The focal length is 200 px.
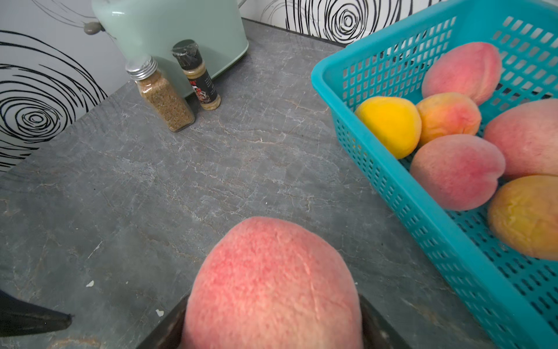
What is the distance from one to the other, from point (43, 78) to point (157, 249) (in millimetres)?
491

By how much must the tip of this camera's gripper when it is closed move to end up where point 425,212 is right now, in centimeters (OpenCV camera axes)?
(10.5, -2.5, 3.9)

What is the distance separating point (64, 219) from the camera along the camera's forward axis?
32.3 cm

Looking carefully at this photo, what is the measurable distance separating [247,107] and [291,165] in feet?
0.499

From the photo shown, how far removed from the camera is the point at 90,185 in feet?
1.144

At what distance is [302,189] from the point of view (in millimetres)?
274

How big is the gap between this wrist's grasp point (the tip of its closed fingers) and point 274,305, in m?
0.031

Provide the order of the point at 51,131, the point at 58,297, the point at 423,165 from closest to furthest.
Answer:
the point at 423,165 → the point at 58,297 → the point at 51,131

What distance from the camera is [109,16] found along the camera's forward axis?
0.928 ft

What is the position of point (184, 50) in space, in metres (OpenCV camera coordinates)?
(-0.136, -0.176, 0.298)

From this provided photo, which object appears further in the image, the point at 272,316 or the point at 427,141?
the point at 427,141

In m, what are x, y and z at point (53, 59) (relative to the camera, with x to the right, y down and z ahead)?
(-0.490, -0.238, 0.432)

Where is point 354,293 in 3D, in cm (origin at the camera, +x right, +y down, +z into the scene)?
(3.3, 4.6, 7.9)

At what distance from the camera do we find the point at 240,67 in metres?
0.437

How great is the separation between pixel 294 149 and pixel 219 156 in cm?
12.6

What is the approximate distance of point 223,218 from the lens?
0.275m

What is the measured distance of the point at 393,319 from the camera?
193 millimetres

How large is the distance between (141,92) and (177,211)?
0.184 metres

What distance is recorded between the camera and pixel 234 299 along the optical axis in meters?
0.068

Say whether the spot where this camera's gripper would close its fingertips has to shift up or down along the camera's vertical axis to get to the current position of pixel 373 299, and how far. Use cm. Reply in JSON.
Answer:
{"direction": "down", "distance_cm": 7.2}

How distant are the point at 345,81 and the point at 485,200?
0.185m

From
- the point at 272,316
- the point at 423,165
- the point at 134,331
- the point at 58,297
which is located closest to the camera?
the point at 272,316

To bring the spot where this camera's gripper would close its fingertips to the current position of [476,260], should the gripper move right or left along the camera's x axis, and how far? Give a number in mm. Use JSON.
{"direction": "right", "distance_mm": 122}

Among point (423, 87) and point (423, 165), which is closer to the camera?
point (423, 165)

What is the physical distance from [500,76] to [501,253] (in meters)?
0.193

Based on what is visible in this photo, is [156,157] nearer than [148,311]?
No

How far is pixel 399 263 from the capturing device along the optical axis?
0.213m
